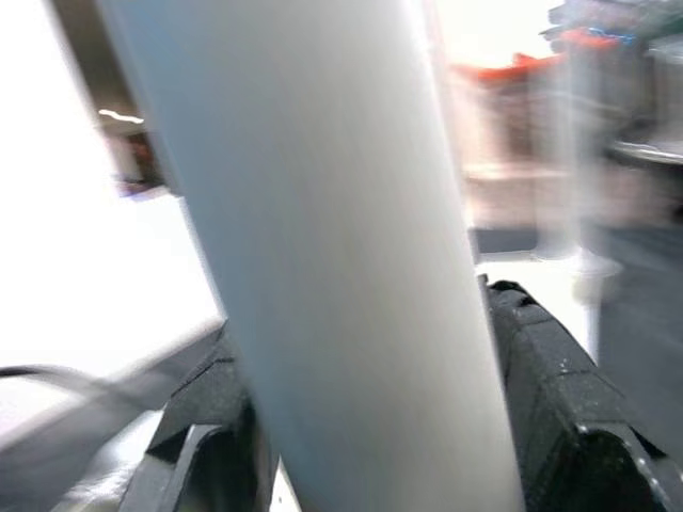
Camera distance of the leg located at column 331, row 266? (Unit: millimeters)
The leg located at column 331, row 266 sits about 52 millimeters away.
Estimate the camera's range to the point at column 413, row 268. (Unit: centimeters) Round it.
Depth: 5 centimeters.
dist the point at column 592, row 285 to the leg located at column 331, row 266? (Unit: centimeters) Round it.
That's roughly 49 centimeters.
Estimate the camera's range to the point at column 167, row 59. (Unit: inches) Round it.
I'd say 2 inches.
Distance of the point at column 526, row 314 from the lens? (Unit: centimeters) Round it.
I'd say 8 centimeters.
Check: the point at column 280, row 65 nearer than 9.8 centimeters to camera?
yep
